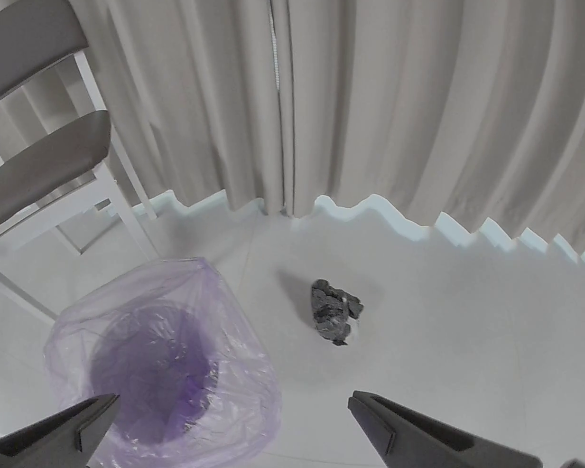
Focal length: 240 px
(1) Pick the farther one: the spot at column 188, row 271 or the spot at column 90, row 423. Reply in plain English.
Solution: It's the spot at column 188, row 271.
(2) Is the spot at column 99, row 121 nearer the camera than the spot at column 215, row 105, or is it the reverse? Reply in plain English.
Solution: Looks like the spot at column 99, row 121.
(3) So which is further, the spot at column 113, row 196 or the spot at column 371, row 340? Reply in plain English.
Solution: I think the spot at column 371, row 340.
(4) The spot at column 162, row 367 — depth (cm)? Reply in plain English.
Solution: 36.1cm or so.
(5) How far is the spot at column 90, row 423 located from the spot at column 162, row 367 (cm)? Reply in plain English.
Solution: Roughly 40.2cm.
